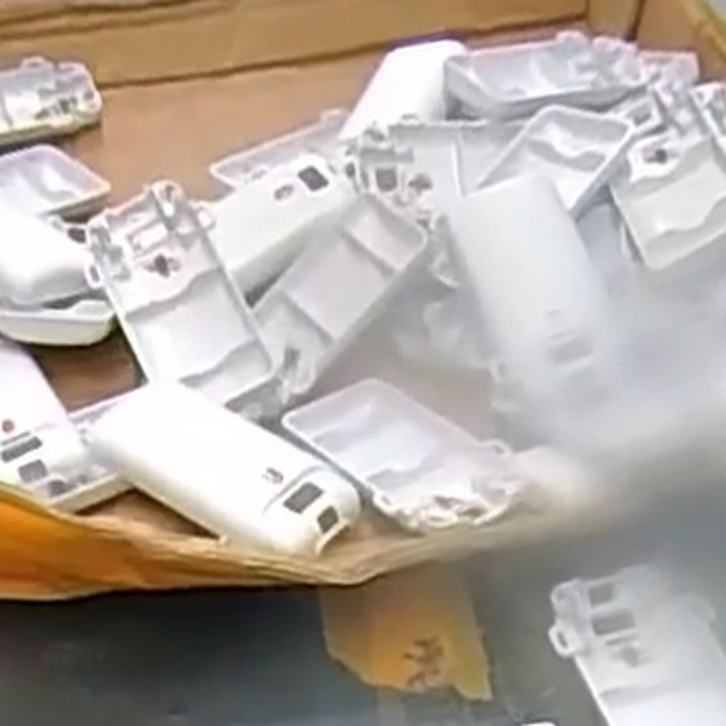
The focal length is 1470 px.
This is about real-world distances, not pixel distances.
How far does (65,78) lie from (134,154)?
0.159ft

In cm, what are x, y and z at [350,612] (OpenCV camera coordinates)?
(-0.4, 8.0, 46.5)

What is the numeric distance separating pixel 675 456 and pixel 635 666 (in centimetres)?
7.2

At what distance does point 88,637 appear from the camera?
0.479 metres

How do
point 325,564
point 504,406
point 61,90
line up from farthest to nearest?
point 61,90
point 504,406
point 325,564

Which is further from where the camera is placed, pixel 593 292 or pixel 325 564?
pixel 593 292

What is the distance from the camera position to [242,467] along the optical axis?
48.7cm

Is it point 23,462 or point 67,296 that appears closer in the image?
point 23,462

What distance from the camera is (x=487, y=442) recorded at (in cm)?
50.8

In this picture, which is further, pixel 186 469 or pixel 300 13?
pixel 300 13

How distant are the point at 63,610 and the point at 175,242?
15.3cm

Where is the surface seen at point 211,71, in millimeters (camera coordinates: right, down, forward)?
(-77, -148, 763)

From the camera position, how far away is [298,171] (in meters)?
0.592

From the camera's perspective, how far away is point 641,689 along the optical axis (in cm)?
44.9

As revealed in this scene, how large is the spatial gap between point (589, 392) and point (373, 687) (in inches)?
5.03

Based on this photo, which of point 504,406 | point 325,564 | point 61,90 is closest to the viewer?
point 325,564

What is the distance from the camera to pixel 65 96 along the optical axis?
2.294ft

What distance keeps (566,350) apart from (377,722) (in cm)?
15.2

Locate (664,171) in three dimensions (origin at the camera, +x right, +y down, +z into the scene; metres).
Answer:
(0.116, -0.073, 0.573)

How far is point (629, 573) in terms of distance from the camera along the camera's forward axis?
0.471 metres

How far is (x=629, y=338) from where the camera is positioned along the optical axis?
52.7 centimetres

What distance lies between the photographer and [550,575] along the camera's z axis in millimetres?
469

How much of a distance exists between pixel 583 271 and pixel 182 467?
0.555 feet
